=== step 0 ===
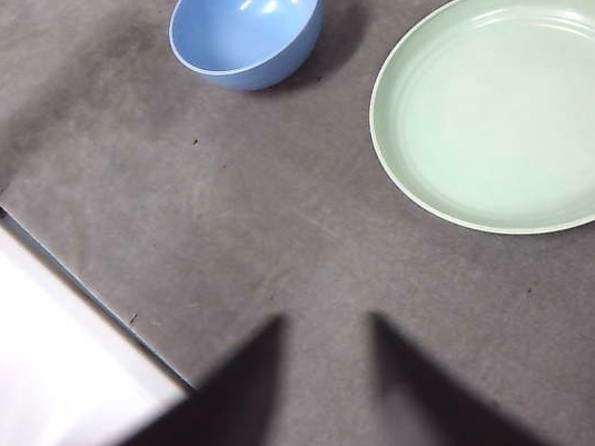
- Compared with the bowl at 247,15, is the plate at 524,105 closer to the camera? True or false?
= True.
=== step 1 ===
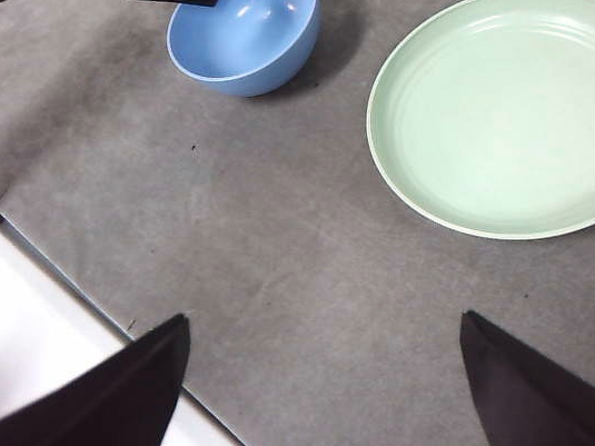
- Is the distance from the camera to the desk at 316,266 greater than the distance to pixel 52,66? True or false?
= False.
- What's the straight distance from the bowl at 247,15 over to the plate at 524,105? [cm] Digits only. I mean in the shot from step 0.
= 26.1
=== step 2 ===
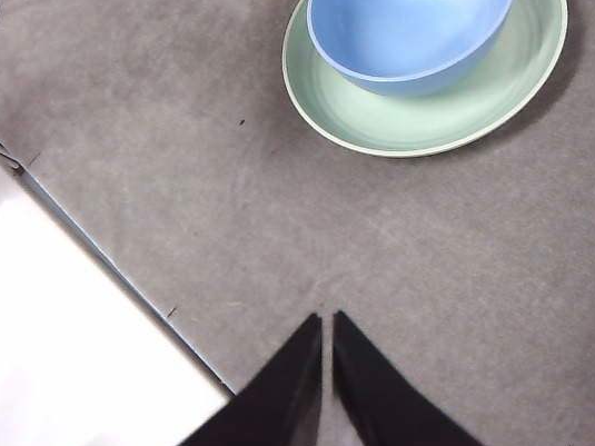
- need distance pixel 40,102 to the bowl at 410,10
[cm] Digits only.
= 36.1
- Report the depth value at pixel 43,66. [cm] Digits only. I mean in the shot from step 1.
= 56.7
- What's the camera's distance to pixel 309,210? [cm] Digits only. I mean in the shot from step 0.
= 37.9
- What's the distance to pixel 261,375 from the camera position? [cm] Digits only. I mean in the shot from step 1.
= 34.6
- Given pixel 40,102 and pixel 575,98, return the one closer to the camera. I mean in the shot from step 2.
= pixel 575,98
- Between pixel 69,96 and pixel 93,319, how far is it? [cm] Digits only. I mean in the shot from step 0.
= 24.9
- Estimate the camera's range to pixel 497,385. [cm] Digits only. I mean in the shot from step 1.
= 9.9
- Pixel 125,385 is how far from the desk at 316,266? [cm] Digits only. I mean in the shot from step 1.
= 27.4
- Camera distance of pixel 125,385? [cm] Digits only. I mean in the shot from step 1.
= 9.2
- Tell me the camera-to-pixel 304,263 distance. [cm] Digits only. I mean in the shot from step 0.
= 36.5
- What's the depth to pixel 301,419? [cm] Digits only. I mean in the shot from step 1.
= 32.6
